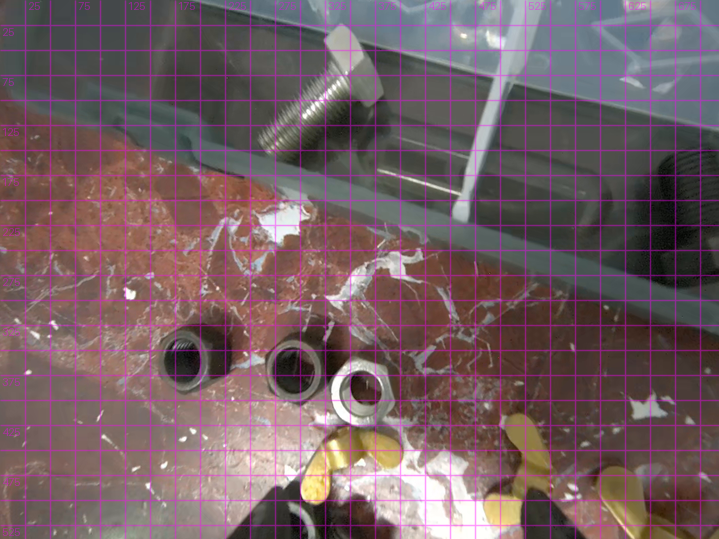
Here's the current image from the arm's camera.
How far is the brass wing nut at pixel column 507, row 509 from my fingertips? Around 5.5 centimetres to the brass wing nut at pixel column 507, row 509.
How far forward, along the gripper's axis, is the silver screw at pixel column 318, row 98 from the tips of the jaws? About 8.1 centimetres along the axis.
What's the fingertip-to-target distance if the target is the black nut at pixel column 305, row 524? Approximately 6.1 centimetres.
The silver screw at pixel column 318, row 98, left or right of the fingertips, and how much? About 2.8 centimetres to the left.
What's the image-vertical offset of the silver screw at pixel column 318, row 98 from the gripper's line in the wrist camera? It's 9.5 centimetres up.
